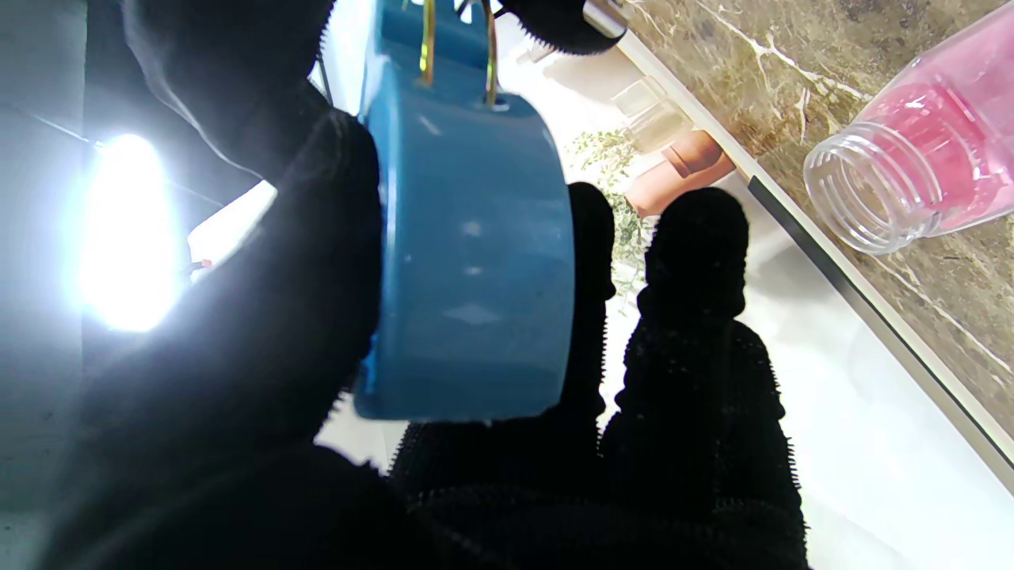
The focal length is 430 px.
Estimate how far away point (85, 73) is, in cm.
253.8
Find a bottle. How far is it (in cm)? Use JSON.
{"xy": [919, 166], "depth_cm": 13.7}
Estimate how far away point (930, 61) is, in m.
0.135
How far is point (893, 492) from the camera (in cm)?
45.6
